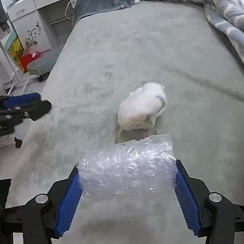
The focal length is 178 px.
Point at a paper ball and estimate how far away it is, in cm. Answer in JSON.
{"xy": [143, 107], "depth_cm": 22.5}
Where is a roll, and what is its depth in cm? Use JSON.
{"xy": [127, 169], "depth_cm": 10.2}
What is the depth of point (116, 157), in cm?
10.7
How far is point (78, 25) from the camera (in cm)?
75.1
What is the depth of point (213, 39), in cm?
43.1
